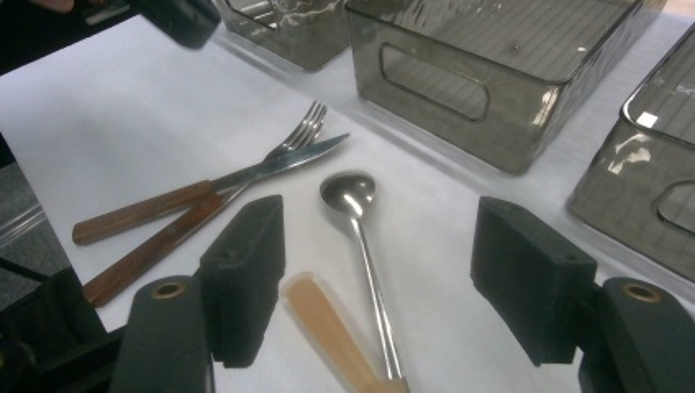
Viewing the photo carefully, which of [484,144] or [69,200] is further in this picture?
[69,200]

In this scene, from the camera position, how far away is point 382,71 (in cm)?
25.9

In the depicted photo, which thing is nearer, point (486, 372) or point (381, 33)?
point (486, 372)

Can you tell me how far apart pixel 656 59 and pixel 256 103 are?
1.102ft

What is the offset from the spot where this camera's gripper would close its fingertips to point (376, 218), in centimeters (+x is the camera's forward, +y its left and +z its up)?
(12.0, -1.0, -0.8)

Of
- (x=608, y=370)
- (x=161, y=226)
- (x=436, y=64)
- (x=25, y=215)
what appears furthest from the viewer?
(x=25, y=215)

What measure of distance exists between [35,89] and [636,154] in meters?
0.515

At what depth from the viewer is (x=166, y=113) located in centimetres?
32.3

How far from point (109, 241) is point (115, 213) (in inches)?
0.78

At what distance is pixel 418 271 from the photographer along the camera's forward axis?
208 mm

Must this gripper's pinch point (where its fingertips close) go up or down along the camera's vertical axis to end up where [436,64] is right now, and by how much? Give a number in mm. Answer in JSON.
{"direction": "up", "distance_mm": 87}

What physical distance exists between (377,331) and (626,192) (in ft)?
0.480

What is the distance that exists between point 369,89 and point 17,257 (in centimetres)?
125.5

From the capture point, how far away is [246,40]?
380 millimetres

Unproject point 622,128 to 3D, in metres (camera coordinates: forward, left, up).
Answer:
(0.163, -0.127, 0.031)

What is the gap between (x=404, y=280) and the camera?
0.206 meters

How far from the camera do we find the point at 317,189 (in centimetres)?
25.3

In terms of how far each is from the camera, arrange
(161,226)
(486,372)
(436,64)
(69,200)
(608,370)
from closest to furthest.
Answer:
(608,370), (486,372), (436,64), (161,226), (69,200)

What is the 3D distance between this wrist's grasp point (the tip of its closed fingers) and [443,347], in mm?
108

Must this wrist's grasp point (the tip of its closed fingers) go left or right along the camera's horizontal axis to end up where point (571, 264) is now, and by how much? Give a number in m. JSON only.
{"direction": "right", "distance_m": 0.033}

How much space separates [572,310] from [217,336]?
70mm

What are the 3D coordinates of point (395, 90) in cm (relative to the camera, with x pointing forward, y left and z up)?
(26.3, -3.6, 7.8)

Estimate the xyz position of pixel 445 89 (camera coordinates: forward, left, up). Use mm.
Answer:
(230, -63, 70)

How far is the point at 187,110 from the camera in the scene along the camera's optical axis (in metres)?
0.322

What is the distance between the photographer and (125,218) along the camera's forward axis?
0.244 m

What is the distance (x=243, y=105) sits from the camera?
317 mm

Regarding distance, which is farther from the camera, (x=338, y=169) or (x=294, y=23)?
(x=294, y=23)
